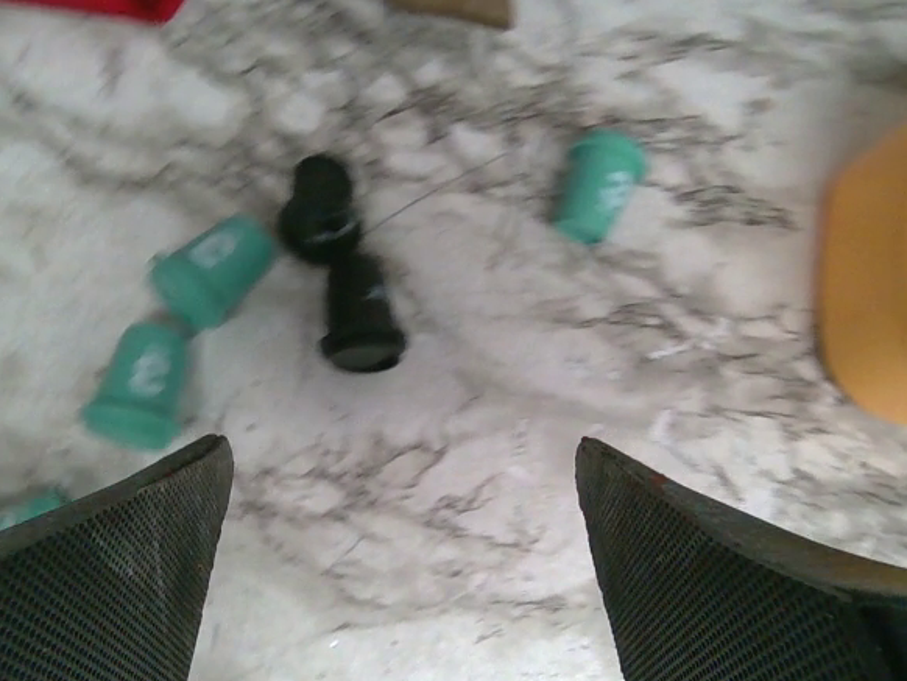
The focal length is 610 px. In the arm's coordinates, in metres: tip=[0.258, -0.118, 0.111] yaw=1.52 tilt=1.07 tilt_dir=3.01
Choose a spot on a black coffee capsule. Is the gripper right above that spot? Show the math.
Black coffee capsule: pixel (365, 342)
Where the gripper would land: (351, 468)
Error right in the image ≈ 0.002 m
Error up in the image ≈ 0.045 m
Image right, in the arm's axes = (cos(yaw), sin(yaw)) = (cos(1.52), sin(1.52)) = (0.051, 0.999)
Image up, in the arm's axes = (-sin(yaw), cos(yaw)) = (-0.999, 0.051)
Move = error right · image right + error up · image up = 0.002 · (0.051, 0.999) + 0.045 · (-0.999, 0.051) = (-0.045, 0.004) m
Target = tip + move = (0.258, -0.118) + (-0.045, 0.004) = (0.213, -0.114) m
Distance to move = √((-0.045)² + 0.004²) = 0.045 m
Lined up (within 0.02 m)? 0.045 ≥ 0.02, so no
